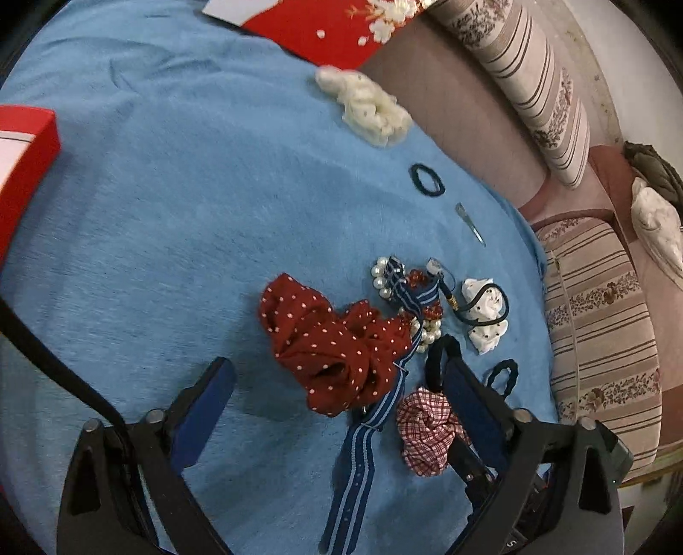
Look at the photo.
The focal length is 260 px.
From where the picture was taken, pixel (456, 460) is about fourteen centimetres away.
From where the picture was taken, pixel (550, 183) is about fifty centimetres away.
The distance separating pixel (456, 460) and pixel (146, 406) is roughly nineteen centimetres.
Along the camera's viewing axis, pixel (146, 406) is nine centimetres out.
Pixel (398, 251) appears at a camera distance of twenty-two centimetres.
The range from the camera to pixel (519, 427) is six centimetres.
